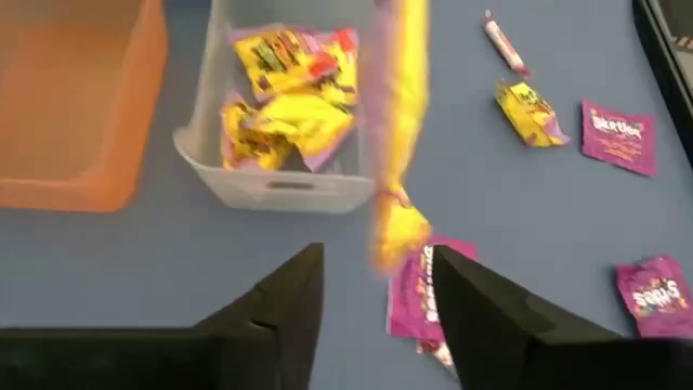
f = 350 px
Camera distance of pixel (226,65)? In cm, please. Leave out the unit. 30.4
I need to know: is the orange bin at (75,103) nearer the camera than pixel (352,179) is? Yes or no? no
Is pixel (559,109) nearer to the point the photo was taken from than pixel (341,200)? Yes or no? no
Which has the larger depth value, pixel (484,326) or pixel (313,91)? pixel (313,91)
How far is pixel (226,65) away from the orange bin at (75,103)? In cm, please. Leave out the unit. 12.0
